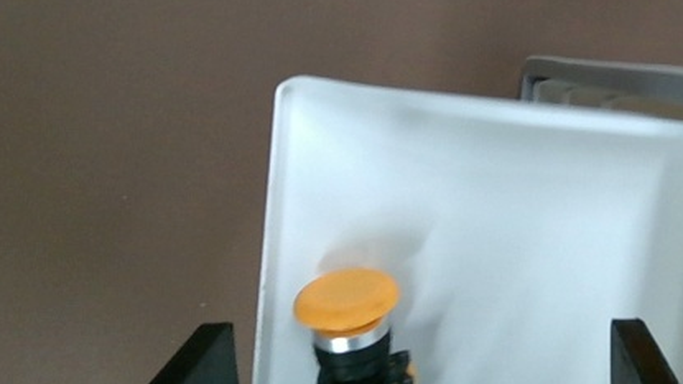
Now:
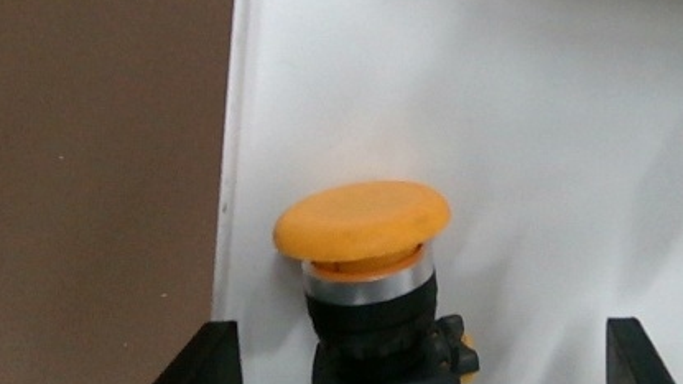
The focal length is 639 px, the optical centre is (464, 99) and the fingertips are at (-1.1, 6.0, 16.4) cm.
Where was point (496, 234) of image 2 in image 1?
[435, 299]
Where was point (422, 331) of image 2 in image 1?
[381, 365]
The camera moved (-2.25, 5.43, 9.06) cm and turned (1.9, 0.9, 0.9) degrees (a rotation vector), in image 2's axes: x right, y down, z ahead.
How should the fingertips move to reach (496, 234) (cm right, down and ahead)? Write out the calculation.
Same point in image 1: (435, 299)
Lens distortion: small
With the camera's turn undone = (435, 299) rotated by (-1.9, -0.9, -0.9) degrees = (428, 323)
Shift in y = 323 − 234 = 89 px
Pixels from centre = 323 − 99 = 224 px
Depth = (focal length × move down − pixels from centre × move ahead) ÷ shift = (639 × 5.43 − 224 × 9.06) ÷ 89 = (3469.77 − 2029.44) ÷ 89 = 1440.33 ÷ 89 = 16.2 cm
Right of the camera = (x − centre x) × depth ÷ focal length = (496 − 464) × 16.2 ÷ 639 = 0.8 cm
Down from the camera = (y − centre y) × depth ÷ focal length = (234 − 99) × 16.2 ÷ 639 = 3.4 cm
From the fingertips = (right, down, depth) − fingertips = (0.8, 3.4, 16.2) − (-1.1, 6.0, 16.4) = (1.9, -2.6, -0.2) cm
Between the fingers? no
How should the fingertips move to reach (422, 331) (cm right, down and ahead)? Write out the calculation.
Same point in image 1: (381, 365)
Lens distortion: small
With the camera's turn undone = (381, 365) rotated by (-1.9, -0.9, -0.9) degrees = (374, 392)
Shift in y = 392 − 331 = 61 px
Pixels from centre = 392 − 99 = 293 px
Depth = (focal length × move down − pixels from centre × move ahead) ÷ shift = (639 × 5.43 − 293 × 9.06) ÷ 61 = (3469.77 − 2654.58) ÷ 61 = 815.19 ÷ 61 = 13.4 cm
Right of the camera = (x − centre x) × depth ÷ focal length = (422 − 464) × 13.4 ÷ 639 = -0.9 cm
Down from the camera = (y − centre y) × depth ÷ focal length = (331 − 99) × 13.4 ÷ 639 = 4.9 cm
From the fingertips = (right, down, depth) − fingertips = (-0.9, 4.9, 13.4) − (-1.1, 6.0, 16.4) = (0.2, -1.1, -3.0) cm
Between the fingers? maybe
